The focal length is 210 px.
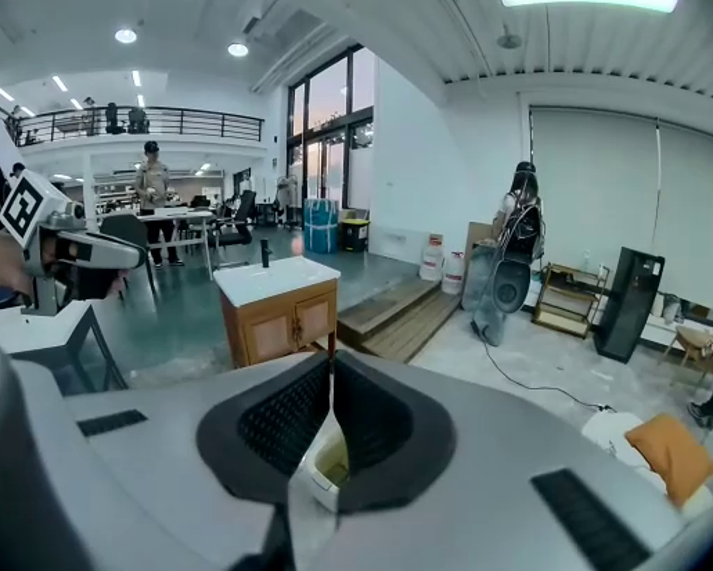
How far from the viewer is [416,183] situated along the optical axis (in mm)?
2923

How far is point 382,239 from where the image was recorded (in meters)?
3.427

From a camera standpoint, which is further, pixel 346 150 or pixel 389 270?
pixel 346 150

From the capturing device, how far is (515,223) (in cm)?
149.1

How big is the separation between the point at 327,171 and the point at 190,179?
5712mm

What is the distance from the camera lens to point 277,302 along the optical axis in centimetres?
94.1

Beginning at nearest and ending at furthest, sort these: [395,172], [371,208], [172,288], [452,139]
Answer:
[172,288] < [452,139] < [395,172] < [371,208]

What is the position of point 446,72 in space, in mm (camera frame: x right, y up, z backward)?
(1244, 2639, -1812)

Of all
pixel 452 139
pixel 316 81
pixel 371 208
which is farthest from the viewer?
pixel 316 81

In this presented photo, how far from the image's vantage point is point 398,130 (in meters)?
2.822

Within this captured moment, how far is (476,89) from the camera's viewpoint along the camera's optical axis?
1.896m

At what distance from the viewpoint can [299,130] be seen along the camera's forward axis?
4.887m

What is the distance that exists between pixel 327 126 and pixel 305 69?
2.170 m

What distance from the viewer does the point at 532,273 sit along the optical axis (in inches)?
62.59

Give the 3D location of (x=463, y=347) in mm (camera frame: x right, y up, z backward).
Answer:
(952, -564, -1804)

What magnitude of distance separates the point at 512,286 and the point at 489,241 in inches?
27.06

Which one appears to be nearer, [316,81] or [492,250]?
[492,250]

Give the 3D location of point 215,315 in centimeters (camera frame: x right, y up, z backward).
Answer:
(-110.3, -26.3, -146.2)

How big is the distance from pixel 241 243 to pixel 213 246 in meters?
0.327

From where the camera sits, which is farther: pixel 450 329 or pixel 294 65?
pixel 294 65

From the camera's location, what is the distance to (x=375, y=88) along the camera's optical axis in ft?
9.082

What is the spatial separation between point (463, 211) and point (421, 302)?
139.0cm

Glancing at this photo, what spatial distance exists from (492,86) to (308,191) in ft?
15.103
